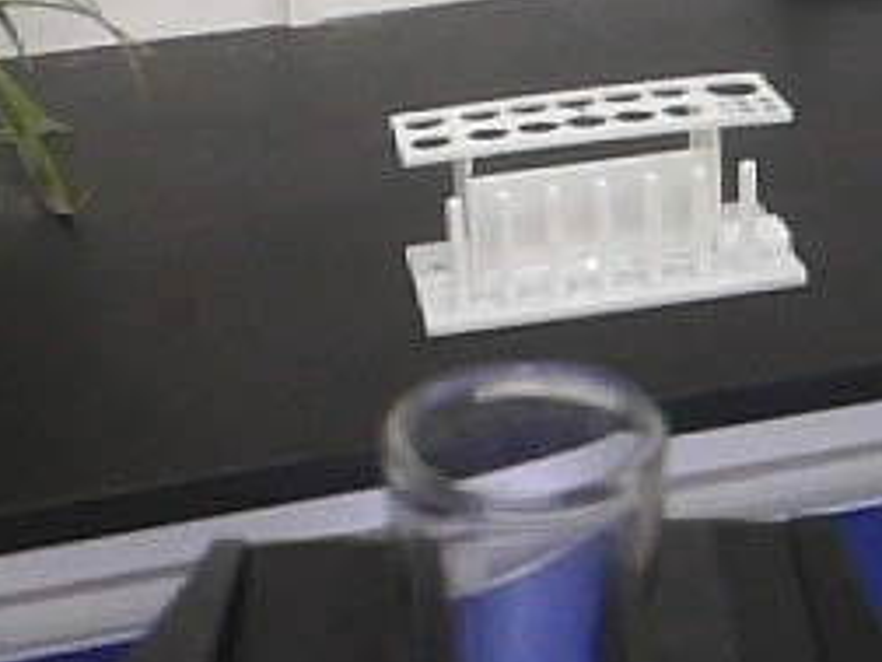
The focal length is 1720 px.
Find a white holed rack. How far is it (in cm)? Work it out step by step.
Location: (631, 229)
Endpoints: (586, 87), (615, 309)
Apparent size = sqrt((615 - 586)**2 + (309 - 87)**2) = 224 px
Real size ~ 13.0 cm
Depth = focal length * real size / apparent size = 1720 * 13.0 / 224 = 99.8 cm
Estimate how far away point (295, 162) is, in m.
1.180
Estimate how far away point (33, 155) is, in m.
1.154
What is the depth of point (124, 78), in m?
1.369
